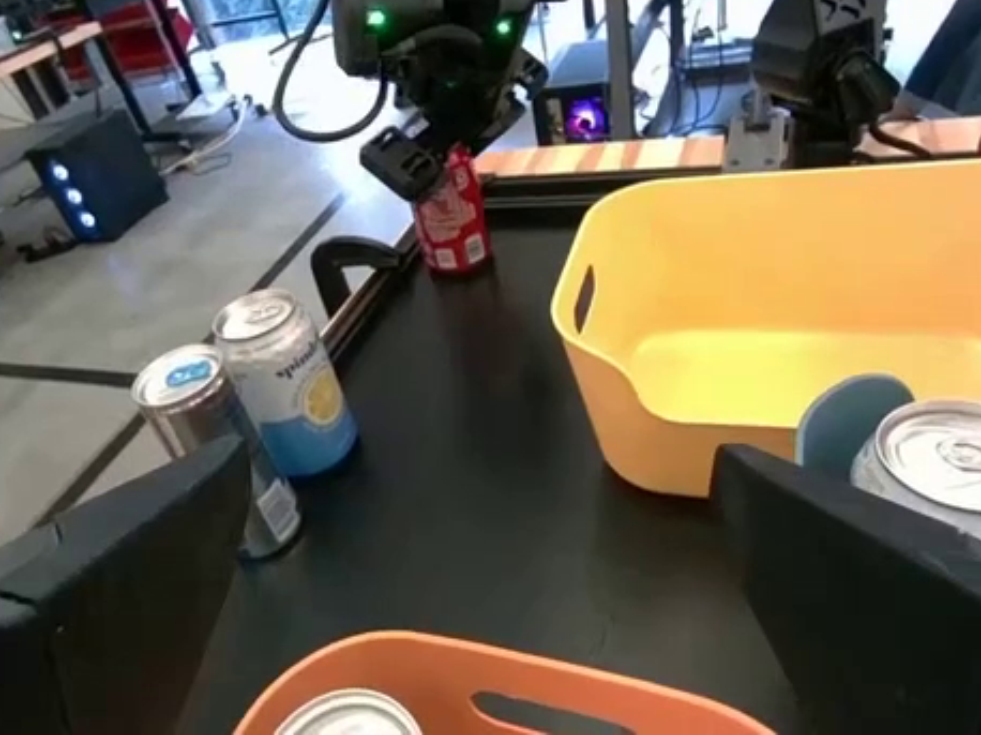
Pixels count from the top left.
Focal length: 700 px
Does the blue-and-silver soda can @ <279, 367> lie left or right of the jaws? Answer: Left
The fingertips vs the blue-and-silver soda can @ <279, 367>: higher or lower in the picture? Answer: Lower
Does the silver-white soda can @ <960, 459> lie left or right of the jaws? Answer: Right
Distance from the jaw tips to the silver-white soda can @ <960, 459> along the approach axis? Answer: 0.113 m
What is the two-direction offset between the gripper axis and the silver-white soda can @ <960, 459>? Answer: 0.174 m to the right; 0.058 m down
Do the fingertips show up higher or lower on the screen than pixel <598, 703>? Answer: Higher
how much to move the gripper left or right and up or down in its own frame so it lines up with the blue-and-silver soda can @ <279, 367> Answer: 0.099 m to the left; 0.098 m down
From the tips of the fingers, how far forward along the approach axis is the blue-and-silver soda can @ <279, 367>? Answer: 0.304 m
